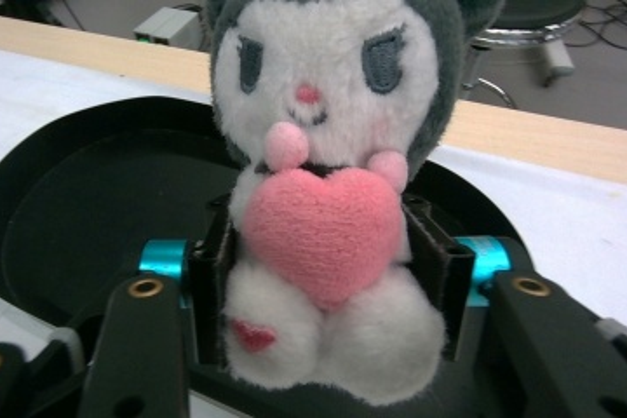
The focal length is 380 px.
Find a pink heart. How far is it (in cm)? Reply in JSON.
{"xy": [323, 229], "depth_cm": 6.9}
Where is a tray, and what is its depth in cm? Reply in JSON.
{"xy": [68, 229], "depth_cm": 23.0}
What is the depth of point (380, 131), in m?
0.077
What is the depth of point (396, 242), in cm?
7.8
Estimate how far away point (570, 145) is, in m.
0.279
